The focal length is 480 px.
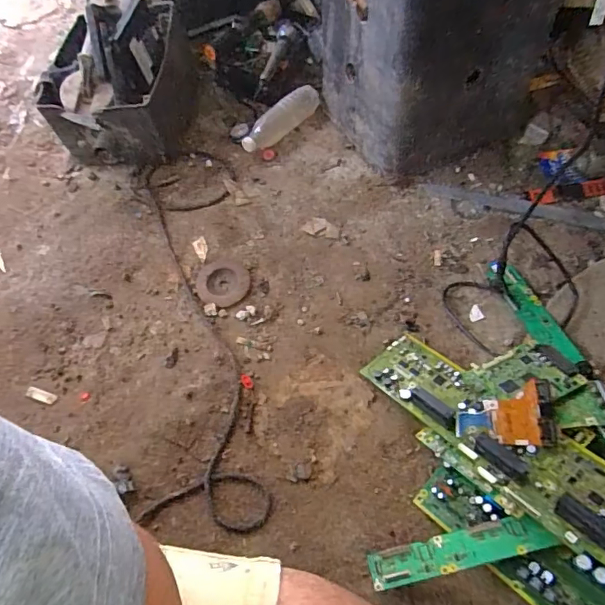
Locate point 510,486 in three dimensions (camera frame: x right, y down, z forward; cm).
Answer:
(24.8, 22.0, 59.1)

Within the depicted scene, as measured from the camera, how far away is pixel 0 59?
1149mm

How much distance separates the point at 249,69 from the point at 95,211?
0.459 metres

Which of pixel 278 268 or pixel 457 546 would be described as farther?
pixel 278 268

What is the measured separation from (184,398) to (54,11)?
109.1 centimetres

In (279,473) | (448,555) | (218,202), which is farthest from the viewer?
(218,202)

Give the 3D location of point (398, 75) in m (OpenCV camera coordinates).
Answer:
(0.154, -0.366, 0.781)

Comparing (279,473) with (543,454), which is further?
(279,473)

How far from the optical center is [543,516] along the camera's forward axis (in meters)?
0.565

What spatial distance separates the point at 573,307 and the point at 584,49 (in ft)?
1.729

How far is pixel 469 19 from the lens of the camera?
717 millimetres

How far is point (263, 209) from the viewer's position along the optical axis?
0.927 metres

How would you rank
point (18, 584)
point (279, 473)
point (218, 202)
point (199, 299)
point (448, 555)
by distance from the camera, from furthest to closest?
point (218, 202) → point (199, 299) → point (279, 473) → point (448, 555) → point (18, 584)

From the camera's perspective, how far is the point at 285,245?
2.918 feet

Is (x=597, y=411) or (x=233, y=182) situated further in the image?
(x=233, y=182)

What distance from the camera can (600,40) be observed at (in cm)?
90.0

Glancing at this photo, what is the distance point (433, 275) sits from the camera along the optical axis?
2.785ft

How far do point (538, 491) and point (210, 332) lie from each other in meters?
0.513

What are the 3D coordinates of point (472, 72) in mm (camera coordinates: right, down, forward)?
(282, -386, 814)

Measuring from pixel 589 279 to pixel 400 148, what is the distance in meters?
0.388

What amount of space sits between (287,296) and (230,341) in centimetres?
12.8

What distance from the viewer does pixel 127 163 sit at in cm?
96.8

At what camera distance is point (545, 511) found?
1.859ft
